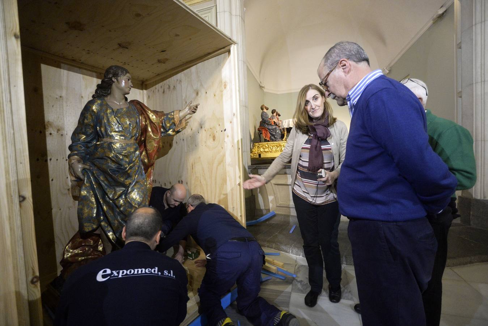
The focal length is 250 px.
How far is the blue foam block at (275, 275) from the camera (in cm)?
283.0
